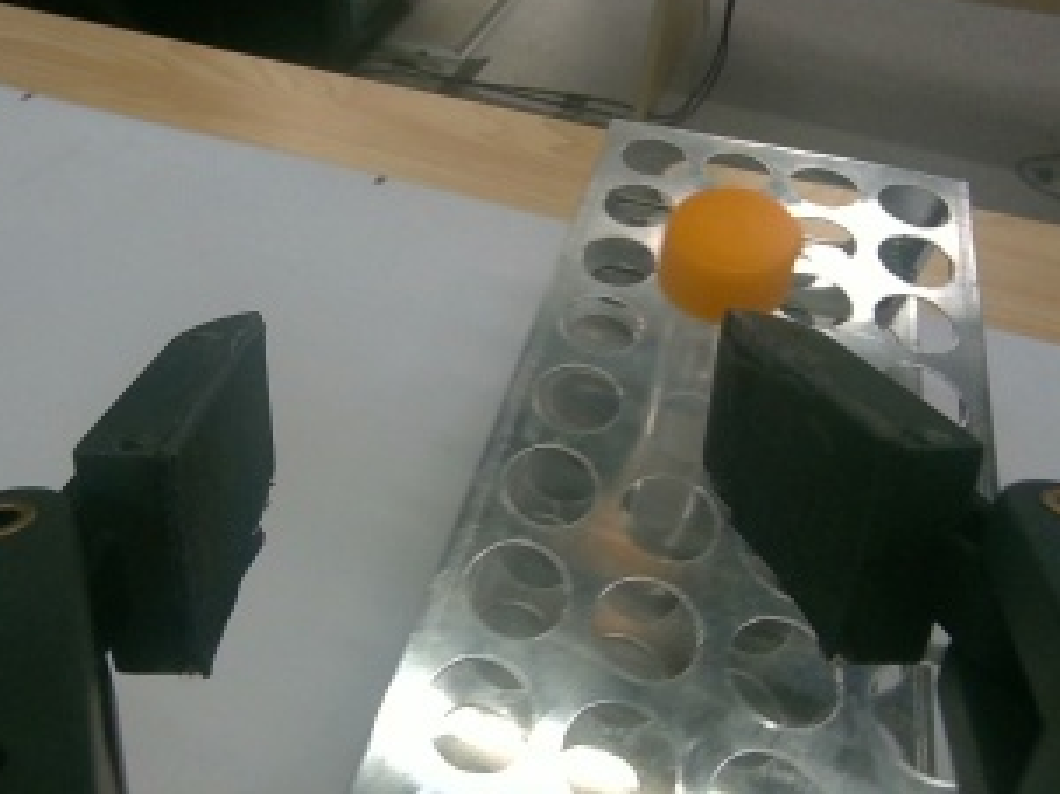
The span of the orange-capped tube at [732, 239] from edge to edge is 0.8 inches.
